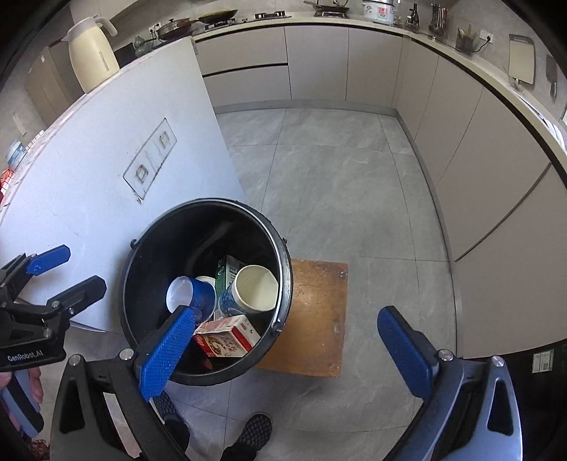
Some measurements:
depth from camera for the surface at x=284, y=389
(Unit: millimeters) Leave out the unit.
713

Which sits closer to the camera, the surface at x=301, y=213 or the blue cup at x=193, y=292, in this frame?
blue cup at x=193, y=292

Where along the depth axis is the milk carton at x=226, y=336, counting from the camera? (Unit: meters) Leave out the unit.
0.264

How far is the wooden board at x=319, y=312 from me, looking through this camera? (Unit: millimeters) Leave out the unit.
431

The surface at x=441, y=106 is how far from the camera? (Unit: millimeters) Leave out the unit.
726

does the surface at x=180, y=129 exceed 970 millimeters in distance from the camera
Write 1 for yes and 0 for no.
0

